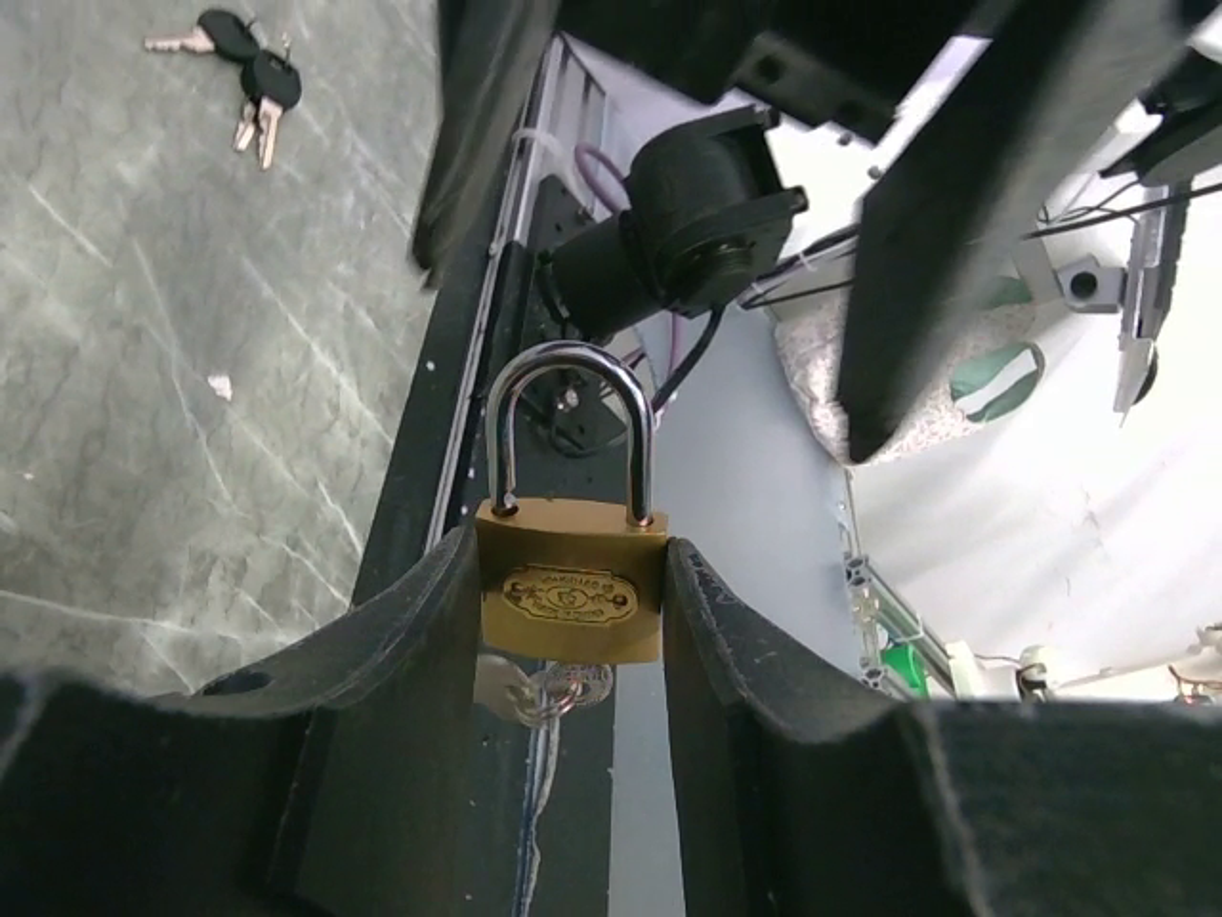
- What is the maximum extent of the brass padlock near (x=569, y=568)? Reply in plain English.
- 6.3 cm end to end.
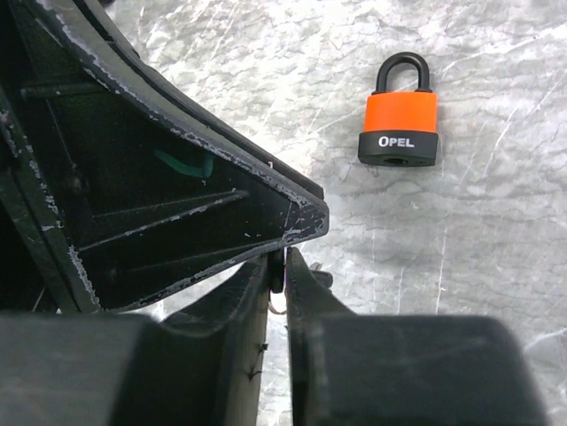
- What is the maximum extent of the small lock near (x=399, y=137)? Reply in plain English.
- 7.4 cm end to end.
